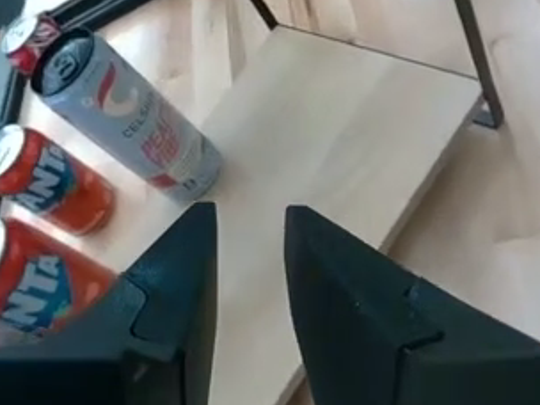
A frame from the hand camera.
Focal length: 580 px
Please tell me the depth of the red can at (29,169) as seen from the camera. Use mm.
about 493 mm

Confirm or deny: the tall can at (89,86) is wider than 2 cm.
yep

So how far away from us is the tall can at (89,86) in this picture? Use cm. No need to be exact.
about 36 cm

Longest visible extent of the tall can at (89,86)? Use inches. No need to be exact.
about 6 in

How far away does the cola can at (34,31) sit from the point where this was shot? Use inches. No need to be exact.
about 23 in

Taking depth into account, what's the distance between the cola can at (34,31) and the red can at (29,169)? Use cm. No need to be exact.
about 17 cm

